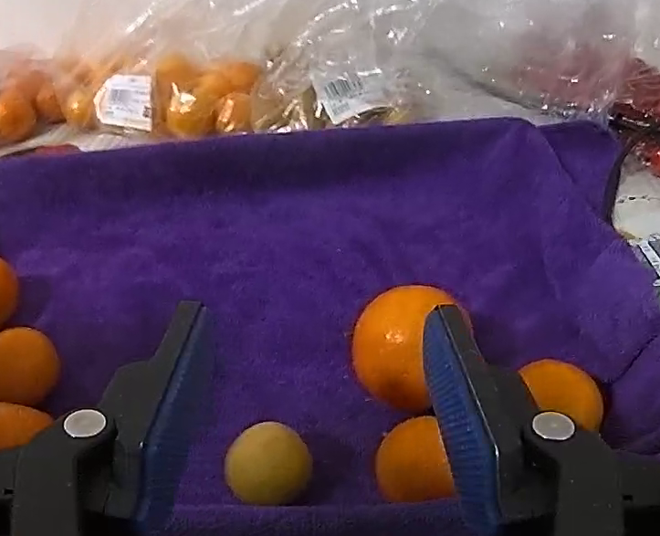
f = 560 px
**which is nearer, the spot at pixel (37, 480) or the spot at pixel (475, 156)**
spot at pixel (37, 480)

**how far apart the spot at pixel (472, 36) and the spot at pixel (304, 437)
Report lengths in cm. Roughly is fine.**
23

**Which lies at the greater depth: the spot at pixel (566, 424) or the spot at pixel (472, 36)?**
spot at pixel (472, 36)

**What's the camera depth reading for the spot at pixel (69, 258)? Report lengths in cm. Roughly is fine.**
27

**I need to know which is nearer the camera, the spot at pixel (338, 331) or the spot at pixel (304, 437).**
spot at pixel (304, 437)

